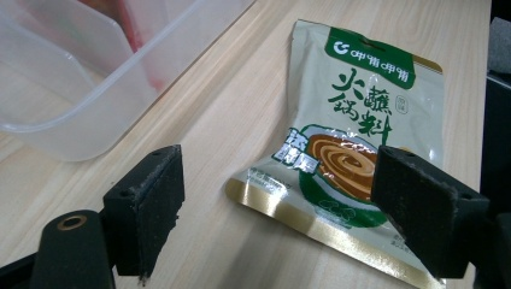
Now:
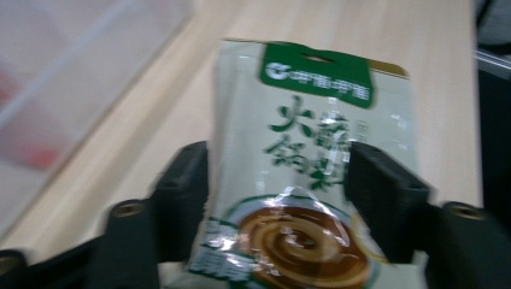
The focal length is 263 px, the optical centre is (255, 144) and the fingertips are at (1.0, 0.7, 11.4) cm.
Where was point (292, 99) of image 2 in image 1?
[349, 70]
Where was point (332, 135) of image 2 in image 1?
[377, 101]
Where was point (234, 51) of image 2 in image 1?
[308, 28]
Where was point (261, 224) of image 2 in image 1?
[324, 143]
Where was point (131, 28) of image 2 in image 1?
out of view
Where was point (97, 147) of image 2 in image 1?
[183, 84]
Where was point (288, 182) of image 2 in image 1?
[343, 123]
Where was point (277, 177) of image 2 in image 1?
[336, 118]
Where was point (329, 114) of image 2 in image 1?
[376, 86]
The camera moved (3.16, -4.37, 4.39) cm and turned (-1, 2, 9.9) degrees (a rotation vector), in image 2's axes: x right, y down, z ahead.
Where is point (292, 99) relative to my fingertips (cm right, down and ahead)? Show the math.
Match in image 1: (349, 70)
Lens distortion: small
Corrected for the turn = (349, 70) rotated by (1, -2, -9.9) degrees = (325, 52)
Disparity in y = 52 - 99 = -47 px
Pixels from centre = 52 - 144 = -92 px
Depth = (focal length * move down - pixels from centre * move ahead) / disparity = (263 * (-4.37) - (-92) * 4.39) / (-47) = (-1149.31 - (-403.88)) / (-47) = -745.43 / (-47) = 15.9 cm
Right of the camera = (x - centre x) * depth / focal length = (292 - 255) * 15.9 / 263 = 2.2 cm
Down from the camera = (y - centre y) * depth / focal length = (99 - 144) * 15.9 / 263 = -2.7 cm
From the fingertips = (right, down, depth) - fingertips = (2.2, -2.7, 15.9) - (1.0, 0.7, 11.4) = (1.2, -3.4, 4.5) cm
Between the fingers? no
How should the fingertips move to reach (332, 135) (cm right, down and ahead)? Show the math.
Match in image 1: (377, 101)
Lens distortion: small
Corrected for the turn = (377, 101) rotated by (1, -2, -9.9) degrees = (357, 78)
Disparity in y = 78 - 135 = -57 px
Pixels from centre = 78 - 144 = -66 px
Depth = (focal length * move down - pixels from centre * move ahead) / disparity = (263 * (-4.37) - (-66) * 4.39) / (-57) = (-1149.31 - (-289.74)) / (-57) = -859.57 / (-57) = 15.1 cm
Right of the camera = (x - centre x) * depth / focal length = (332 - 255) * 15.1 / 263 = 4.4 cm
Down from the camera = (y - centre y) * depth / focal length = (135 - 144) * 15.1 / 263 = -0.5 cm
From the fingertips = (right, down, depth) - fingertips = (4.4, -0.5, 15.1) - (1.0, 0.7, 11.4) = (3.4, -1.2, 3.7) cm
Between the fingers? no
